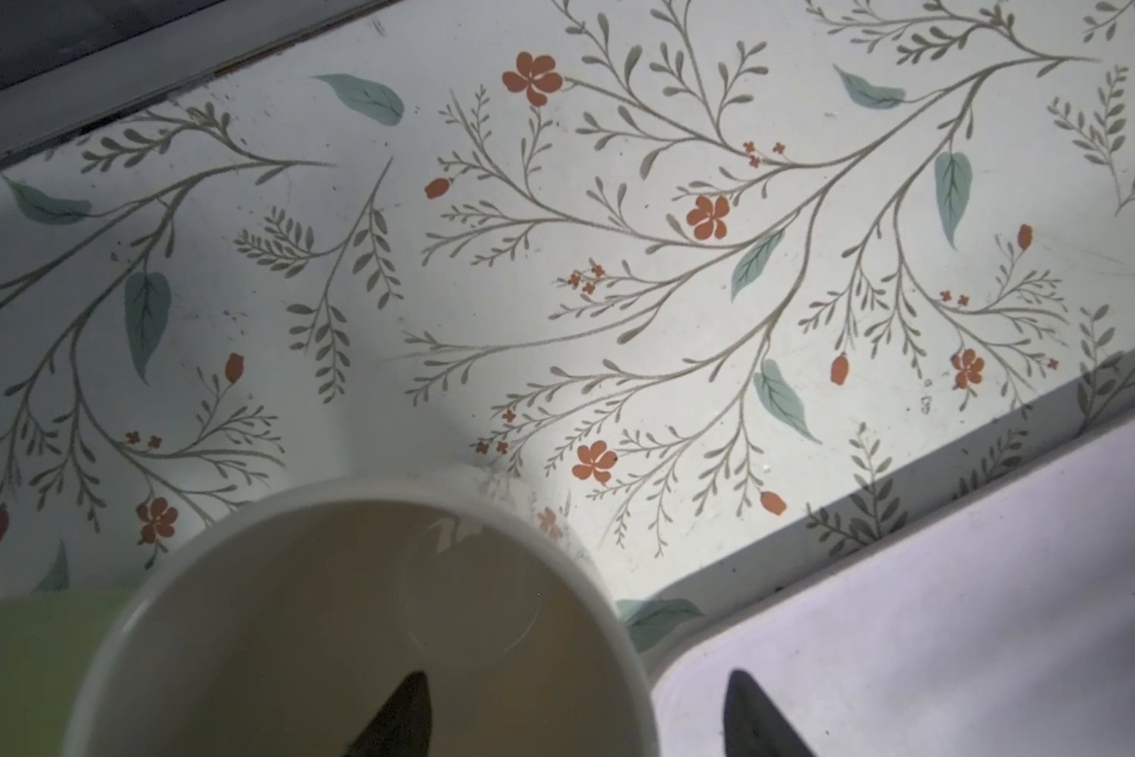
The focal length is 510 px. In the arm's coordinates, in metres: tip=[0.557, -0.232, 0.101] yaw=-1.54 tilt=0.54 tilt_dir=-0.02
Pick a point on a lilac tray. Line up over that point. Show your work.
Lilac tray: at (1035, 680)
Going straight down, the gripper lands at: (563, 589)
Gap right in the picture ≈ 0.166 m
Gap up in the picture ≈ -0.032 m
Picture right, in the arm's axes = (cos(yaw), sin(yaw)) = (cos(-1.54), sin(-1.54)) = (0.031, -1.000)
Picture up, in the arm's axes = (-sin(yaw), cos(yaw)) = (1.000, 0.031)
Move = gap right × picture right + gap up × picture up = 0.166 × (0.031, -1.000) + (-0.032) × (1.000, 0.031) = (-0.027, -0.167) m
Goal = tip + move = (0.557, -0.232) + (-0.027, -0.167) = (0.530, -0.399) m
Length of the move = √((-0.027)² + (-0.167)²) = 0.169 m
Lined up before moving (within 0.02 m)? 0.169 ≥ 0.02, so no
